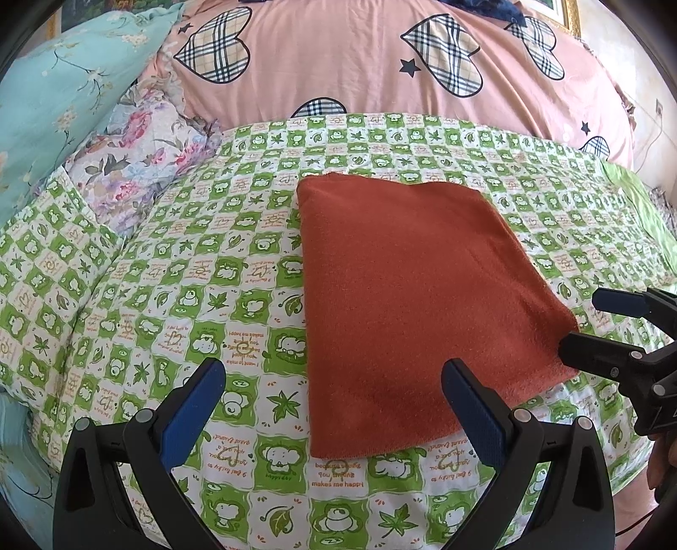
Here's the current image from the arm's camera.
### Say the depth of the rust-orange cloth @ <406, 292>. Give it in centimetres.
That's 20.1 cm.

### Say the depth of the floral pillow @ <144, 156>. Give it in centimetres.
That's 37.8 cm.

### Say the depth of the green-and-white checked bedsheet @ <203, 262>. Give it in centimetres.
That's 29.9 cm.

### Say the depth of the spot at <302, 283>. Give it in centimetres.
That's 27.0 cm.

